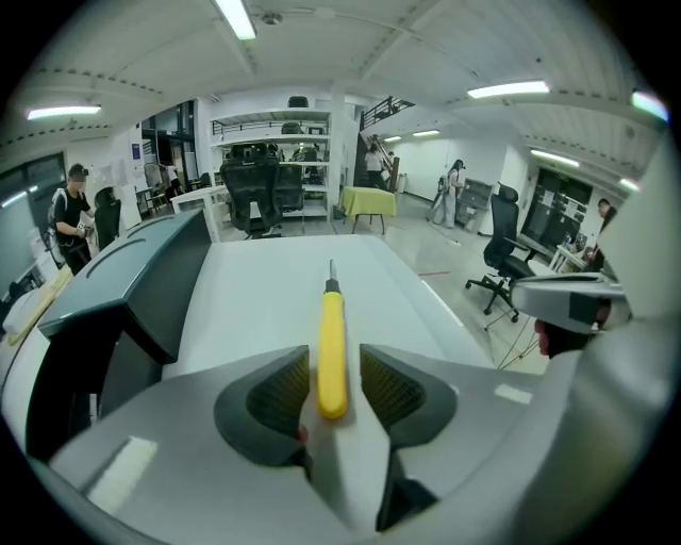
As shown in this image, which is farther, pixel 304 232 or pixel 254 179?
pixel 304 232

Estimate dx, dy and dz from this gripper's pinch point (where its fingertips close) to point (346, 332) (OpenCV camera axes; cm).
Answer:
(0.1, 0.1, 2.2)

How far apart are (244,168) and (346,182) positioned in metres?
4.412

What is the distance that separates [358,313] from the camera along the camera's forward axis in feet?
0.495

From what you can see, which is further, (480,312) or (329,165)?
(329,165)

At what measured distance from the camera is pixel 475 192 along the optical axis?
3099 millimetres

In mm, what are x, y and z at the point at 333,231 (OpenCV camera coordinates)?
(-29, -594, 2491)

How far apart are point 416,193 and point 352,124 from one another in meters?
3.158

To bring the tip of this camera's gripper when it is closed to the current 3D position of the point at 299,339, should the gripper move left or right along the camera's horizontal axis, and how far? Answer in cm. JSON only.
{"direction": "left", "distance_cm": 3.8}

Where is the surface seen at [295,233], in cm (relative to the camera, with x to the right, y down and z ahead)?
(-59.7, -52.7, 231.8)

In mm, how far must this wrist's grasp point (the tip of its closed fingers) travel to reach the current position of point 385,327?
48

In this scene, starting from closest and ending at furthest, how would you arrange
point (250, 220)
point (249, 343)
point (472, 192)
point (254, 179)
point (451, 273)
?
point (249, 343)
point (254, 179)
point (250, 220)
point (451, 273)
point (472, 192)

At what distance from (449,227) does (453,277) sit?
2314mm

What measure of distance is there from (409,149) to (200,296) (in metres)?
7.042

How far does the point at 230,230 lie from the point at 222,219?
342 mm

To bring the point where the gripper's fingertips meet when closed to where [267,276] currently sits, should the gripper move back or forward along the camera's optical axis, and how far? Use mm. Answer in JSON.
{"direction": "forward", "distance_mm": 80}

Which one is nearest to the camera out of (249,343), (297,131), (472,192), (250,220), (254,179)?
(249,343)

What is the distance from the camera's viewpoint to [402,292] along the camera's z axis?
0.180 metres

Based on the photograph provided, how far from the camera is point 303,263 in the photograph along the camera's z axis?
0.720 ft

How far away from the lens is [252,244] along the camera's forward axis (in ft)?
0.851

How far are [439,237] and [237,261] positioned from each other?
3318 millimetres

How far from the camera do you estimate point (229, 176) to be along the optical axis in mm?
1095

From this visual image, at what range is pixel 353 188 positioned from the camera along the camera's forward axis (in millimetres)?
2246

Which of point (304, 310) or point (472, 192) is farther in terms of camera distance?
point (472, 192)

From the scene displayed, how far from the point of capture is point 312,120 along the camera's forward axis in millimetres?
2191

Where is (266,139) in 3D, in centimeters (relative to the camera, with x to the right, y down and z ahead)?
(-105.2, -197.9, 194.9)

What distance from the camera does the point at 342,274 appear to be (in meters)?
0.203
